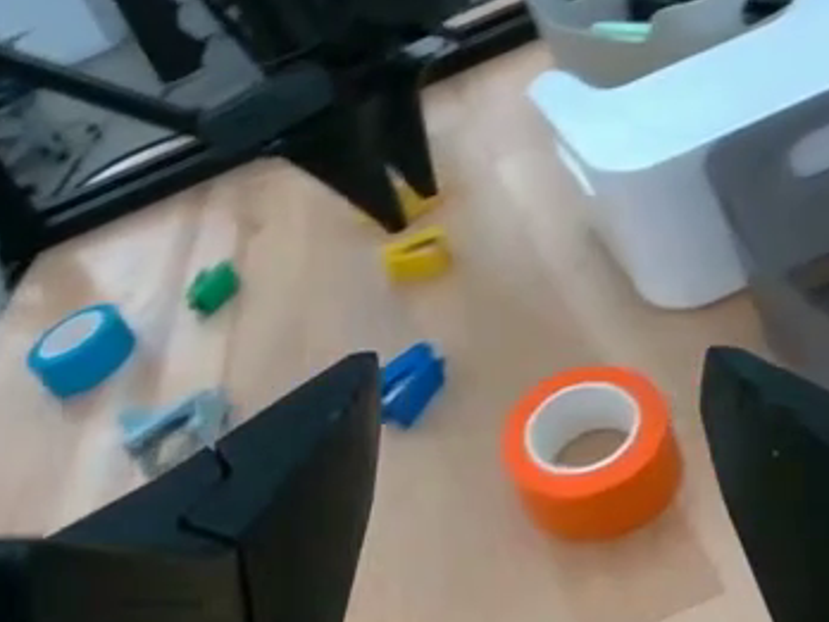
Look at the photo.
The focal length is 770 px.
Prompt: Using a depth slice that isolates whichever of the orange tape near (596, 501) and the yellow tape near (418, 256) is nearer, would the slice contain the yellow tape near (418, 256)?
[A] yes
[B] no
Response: B

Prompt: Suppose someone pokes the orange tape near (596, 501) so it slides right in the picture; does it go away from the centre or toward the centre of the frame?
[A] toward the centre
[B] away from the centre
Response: B

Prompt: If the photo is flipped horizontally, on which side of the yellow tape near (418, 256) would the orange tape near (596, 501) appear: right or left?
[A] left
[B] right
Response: A

